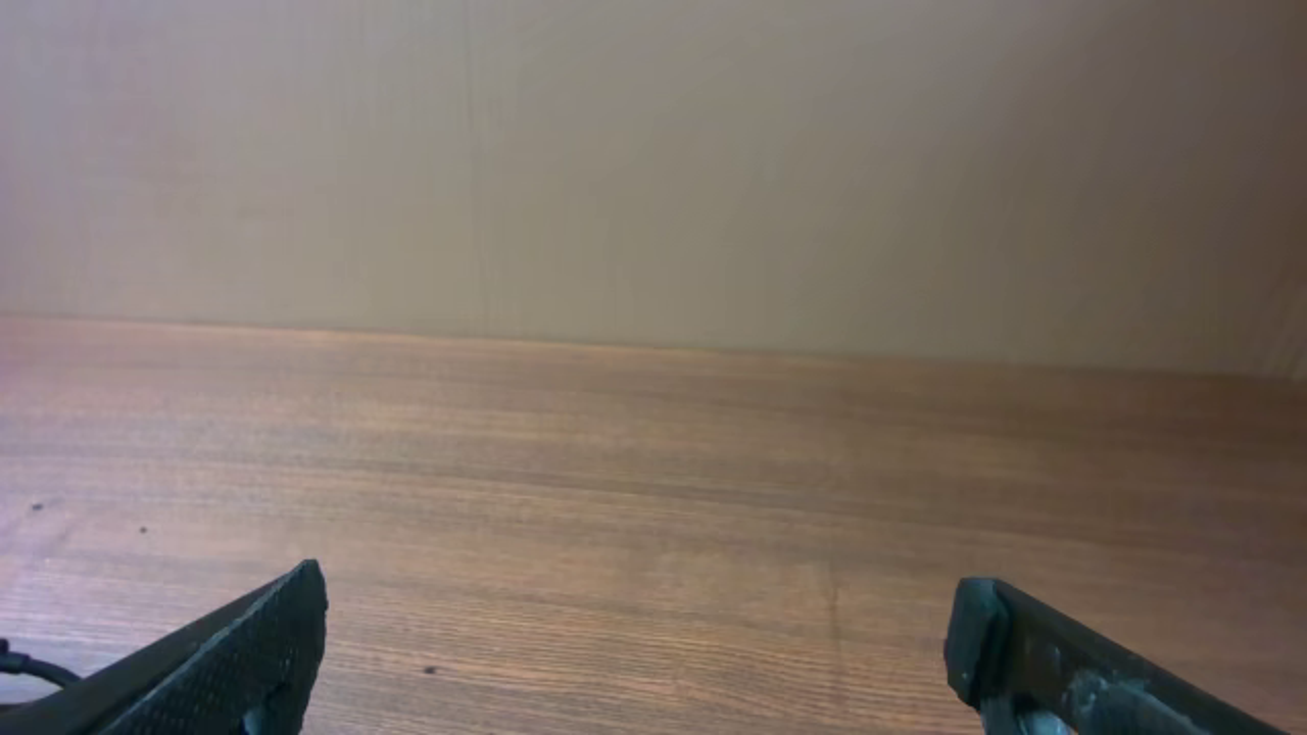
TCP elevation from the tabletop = 0.188 metres
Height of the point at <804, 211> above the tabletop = 0.132 metres
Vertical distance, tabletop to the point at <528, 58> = 0.251 metres
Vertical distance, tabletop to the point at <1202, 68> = 0.249 metres
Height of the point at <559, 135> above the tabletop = 0.191 metres
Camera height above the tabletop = 0.260 metres
